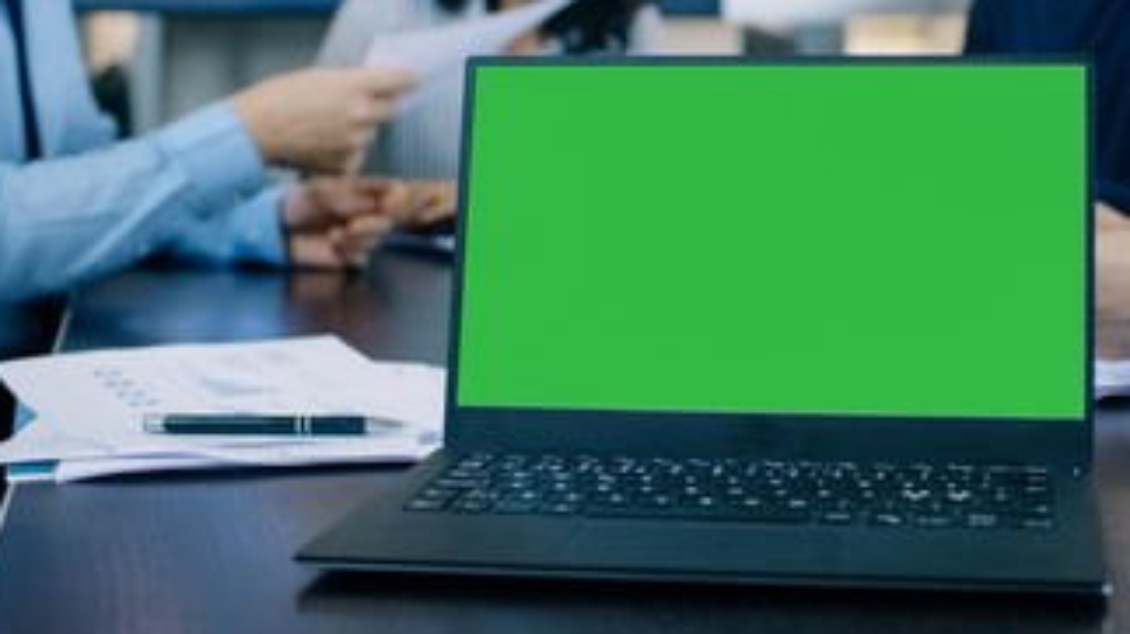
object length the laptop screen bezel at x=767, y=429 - 0.3 metres
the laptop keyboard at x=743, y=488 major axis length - 0.3 metres
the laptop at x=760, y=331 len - 0.4 metres
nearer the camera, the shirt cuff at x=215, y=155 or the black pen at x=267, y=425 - the black pen
